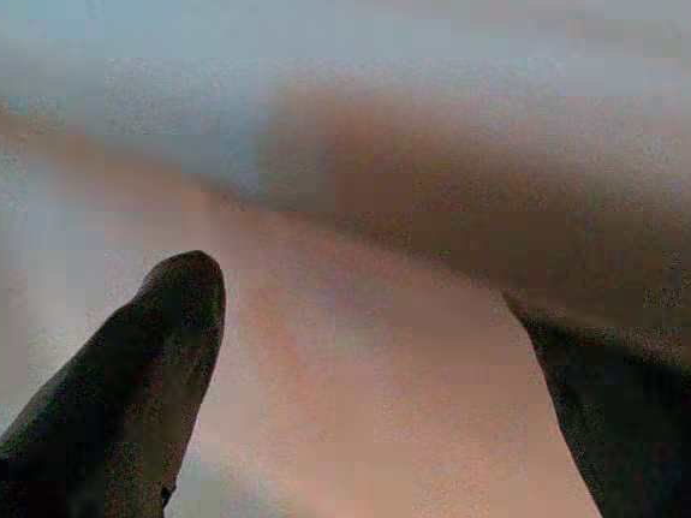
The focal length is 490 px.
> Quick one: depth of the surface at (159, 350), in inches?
2.6 in
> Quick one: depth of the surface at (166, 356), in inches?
2.6 in
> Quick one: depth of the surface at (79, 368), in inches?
2.4 in
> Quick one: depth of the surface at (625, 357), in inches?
2.7 in
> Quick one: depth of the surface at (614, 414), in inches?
2.8 in
